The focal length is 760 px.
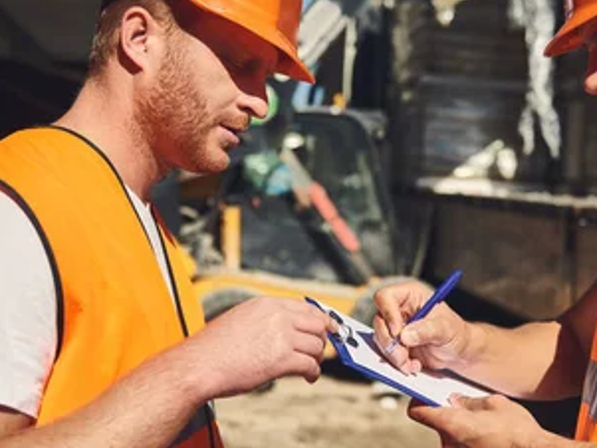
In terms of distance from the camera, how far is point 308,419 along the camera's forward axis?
6472 millimetres

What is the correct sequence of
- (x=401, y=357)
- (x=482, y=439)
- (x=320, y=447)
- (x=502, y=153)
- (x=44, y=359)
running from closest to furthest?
(x=44, y=359) → (x=482, y=439) → (x=401, y=357) → (x=320, y=447) → (x=502, y=153)

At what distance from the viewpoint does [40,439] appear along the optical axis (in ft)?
4.07

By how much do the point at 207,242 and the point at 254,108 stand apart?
5.77m

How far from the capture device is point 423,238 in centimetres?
926

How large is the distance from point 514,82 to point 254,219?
18.5 ft

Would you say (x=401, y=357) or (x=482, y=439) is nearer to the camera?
(x=482, y=439)

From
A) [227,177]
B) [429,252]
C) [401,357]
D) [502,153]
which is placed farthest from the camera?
[502,153]

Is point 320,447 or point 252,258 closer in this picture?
point 320,447

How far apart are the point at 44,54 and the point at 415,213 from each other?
16.7 ft

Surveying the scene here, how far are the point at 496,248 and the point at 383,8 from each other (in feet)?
24.3

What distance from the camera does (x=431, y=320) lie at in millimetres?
2098

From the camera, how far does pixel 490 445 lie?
61.8 inches

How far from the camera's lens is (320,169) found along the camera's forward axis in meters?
7.87

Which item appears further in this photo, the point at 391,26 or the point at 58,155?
the point at 391,26

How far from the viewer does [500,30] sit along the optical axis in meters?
11.4

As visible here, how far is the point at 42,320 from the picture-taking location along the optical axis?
132cm

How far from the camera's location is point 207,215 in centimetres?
767

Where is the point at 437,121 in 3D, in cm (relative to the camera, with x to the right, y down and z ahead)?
(207, -152, 1116)

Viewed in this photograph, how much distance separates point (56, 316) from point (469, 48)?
10813mm

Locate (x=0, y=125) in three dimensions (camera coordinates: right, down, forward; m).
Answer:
(-5.48, -1.81, 15.06)

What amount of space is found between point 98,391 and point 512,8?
9949 millimetres

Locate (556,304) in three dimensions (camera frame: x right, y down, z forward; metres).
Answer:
(2.14, 0.67, 6.08)
